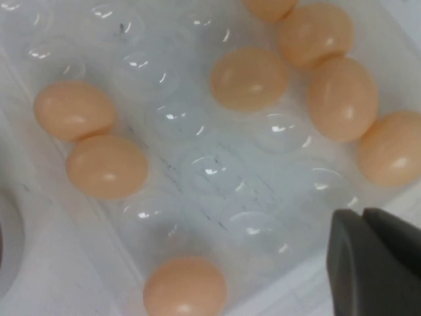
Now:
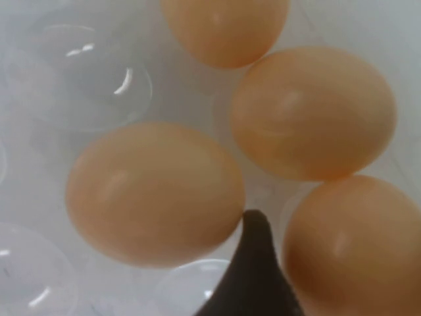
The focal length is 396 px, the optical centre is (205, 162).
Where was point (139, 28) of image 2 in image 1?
[232, 10]
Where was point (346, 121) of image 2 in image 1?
[335, 35]
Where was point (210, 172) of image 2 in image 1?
[272, 66]
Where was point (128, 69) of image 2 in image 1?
[228, 29]
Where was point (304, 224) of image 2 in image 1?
[318, 86]
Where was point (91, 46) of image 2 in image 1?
[209, 23]
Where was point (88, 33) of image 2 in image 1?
[208, 17]
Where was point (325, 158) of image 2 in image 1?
[326, 54]
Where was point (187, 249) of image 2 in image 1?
[264, 100]
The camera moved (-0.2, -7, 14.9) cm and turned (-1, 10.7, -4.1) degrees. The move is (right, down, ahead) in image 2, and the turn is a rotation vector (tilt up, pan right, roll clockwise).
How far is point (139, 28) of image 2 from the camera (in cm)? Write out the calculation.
Same point in image 1: (232, 10)
Lens distortion: small
Corrected for the turn = (232, 10) rotated by (1, -10.7, 4.1) degrees = (169, 1)
Shift in x = 169 - 139 = 30 px
Pixels from centre = 169 - 205 = -36 px
Depth = (focal length * move right - pixels from centre * move ahead) / shift = (396 * (-0.2) - (-36) * 14.9) / 30 = (-79.2 - (-536.4)) / 30 = 457.2 / 30 = 15.2 cm
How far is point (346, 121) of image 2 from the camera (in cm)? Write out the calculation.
Same point in image 1: (335, 35)
Lens distortion: small
Corrected for the turn = (335, 35) rotated by (1, -10.7, 4.1) degrees = (266, 40)
Shift in y = 40 - 121 = -81 px
Pixels from centre = 40 - 162 = -122 px
Depth = (focal length * move down - pixels from centre * move ahead) / shift = (396 * (-7) - (-122) * 14.9) / (-81) = (-2772 - (-1817.8)) / (-81) = -954.2 / (-81) = 11.8 cm
